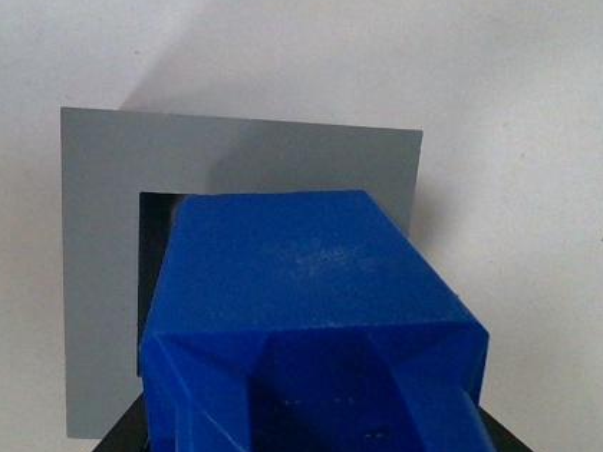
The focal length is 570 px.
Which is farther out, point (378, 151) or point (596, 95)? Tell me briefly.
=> Point (596, 95), it's more distant.
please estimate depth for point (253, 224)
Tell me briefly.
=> Roughly 110mm.
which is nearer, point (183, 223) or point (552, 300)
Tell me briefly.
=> Going with point (183, 223).
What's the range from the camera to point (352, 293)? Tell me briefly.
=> It's about 80mm away.
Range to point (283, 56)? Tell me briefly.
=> Point (283, 56) sits about 225mm away.
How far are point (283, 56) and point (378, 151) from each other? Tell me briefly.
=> Somewhere around 91mm.
